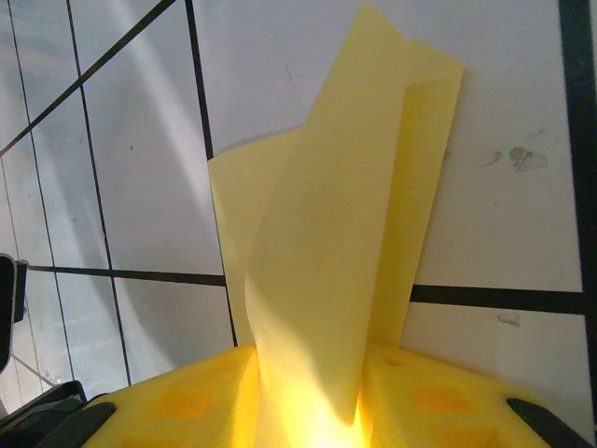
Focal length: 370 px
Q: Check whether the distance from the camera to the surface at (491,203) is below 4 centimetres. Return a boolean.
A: False
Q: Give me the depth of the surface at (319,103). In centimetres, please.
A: Approximately 8.9 centimetres.
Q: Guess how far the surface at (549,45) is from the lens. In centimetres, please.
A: Approximately 6.1 centimetres.
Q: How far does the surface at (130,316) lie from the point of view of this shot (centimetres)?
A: Approximately 18.4 centimetres.
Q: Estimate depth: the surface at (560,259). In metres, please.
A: Approximately 0.064 metres.
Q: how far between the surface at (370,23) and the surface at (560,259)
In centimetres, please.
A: Approximately 6.1 centimetres.
